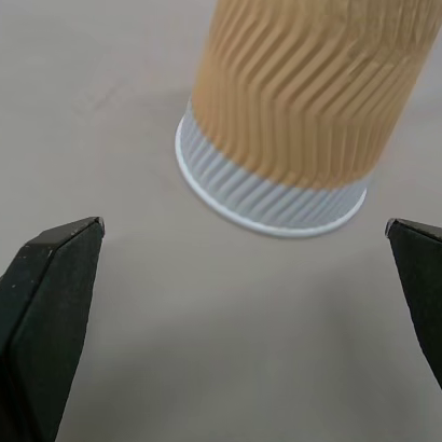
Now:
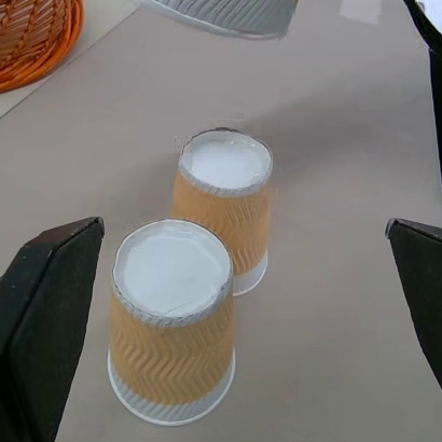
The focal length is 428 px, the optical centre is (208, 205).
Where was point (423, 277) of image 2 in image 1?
on the gripper
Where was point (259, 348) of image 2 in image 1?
[407, 174]
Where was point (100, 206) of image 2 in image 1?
out of view
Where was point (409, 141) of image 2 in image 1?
out of view
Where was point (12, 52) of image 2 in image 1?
out of view
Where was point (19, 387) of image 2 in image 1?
on the gripper
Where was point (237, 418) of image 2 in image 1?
[376, 247]
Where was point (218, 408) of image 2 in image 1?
[345, 226]
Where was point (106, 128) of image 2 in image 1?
out of view
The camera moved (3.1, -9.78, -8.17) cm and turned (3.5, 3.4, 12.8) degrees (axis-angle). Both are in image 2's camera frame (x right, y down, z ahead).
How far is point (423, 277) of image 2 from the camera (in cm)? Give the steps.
In image 1: it moves with the camera, so can't triangulate
Estimated depth ≈ 8.4 cm
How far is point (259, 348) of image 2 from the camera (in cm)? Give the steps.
In image 1: (407, 174)
Lens distortion: small
With the camera's turn undone = (407, 174) rotated by (-3.5, -3.4, -12.8) degrees = (368, 161)
Disparity in y = 161 - 348 = -187 px
Pixels from centre = 161 - 205 = -44 px
Depth = (focal length * move down - pixels from centre * move ahead) / disparity = (428 * (-9.78) - (-44) * (-8.17)) / (-187) = (-4185.84 - 359.48) / (-187) = -4545.32 / (-187) = 24.3 cm
